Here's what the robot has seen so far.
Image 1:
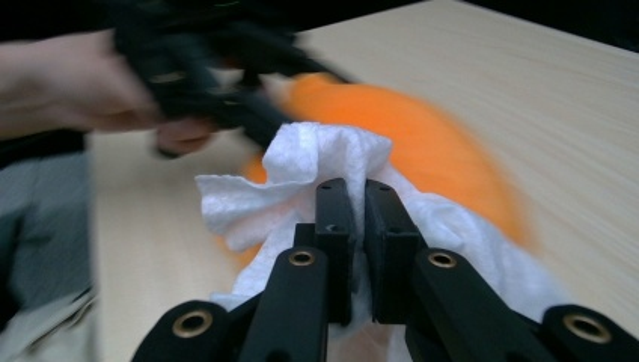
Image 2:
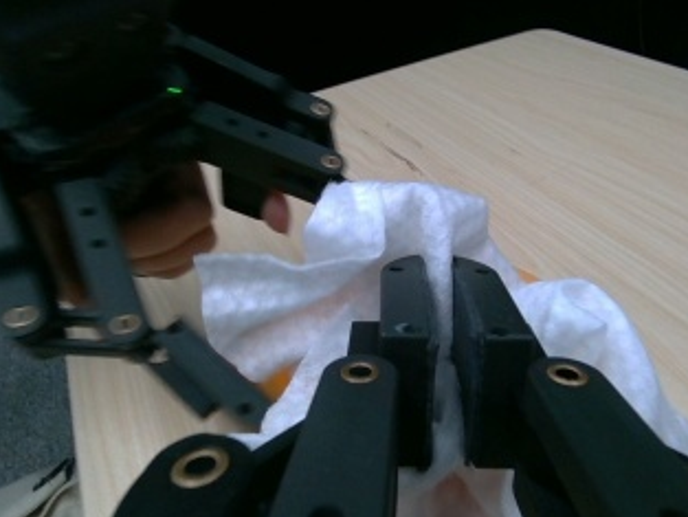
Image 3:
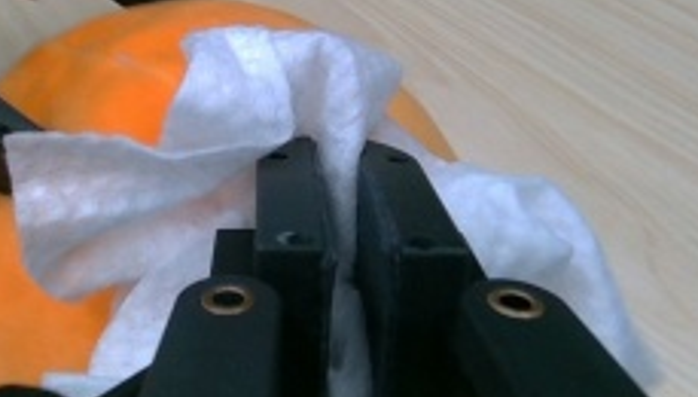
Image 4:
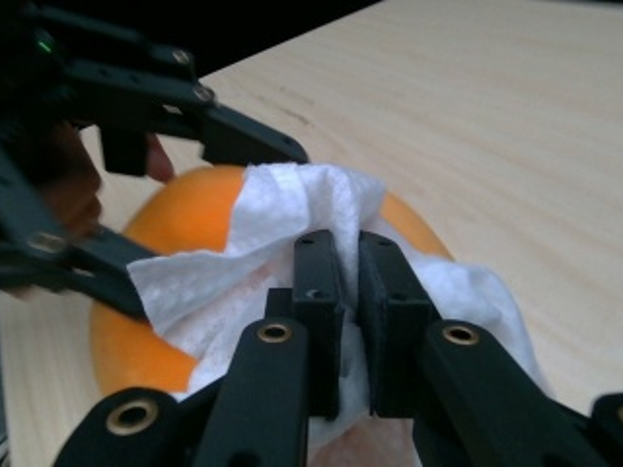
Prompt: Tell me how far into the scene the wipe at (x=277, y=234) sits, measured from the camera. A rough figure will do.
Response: It's about 4 in away.

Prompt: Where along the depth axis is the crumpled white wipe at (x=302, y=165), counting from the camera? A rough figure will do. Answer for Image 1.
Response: Somewhere near 4 in.

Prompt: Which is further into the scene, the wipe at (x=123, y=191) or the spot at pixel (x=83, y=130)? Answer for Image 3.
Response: The spot at pixel (x=83, y=130), I'd say.

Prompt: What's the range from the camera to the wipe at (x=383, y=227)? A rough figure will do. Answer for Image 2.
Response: 5 in or so.

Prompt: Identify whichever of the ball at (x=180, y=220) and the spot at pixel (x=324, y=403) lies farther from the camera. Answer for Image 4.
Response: The ball at (x=180, y=220) sits farther back.

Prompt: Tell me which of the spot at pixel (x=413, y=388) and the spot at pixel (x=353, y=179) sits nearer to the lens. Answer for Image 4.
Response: The spot at pixel (x=413, y=388) is closer.

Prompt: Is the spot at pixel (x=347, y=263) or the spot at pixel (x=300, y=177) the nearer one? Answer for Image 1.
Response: The spot at pixel (x=347, y=263), it seems.

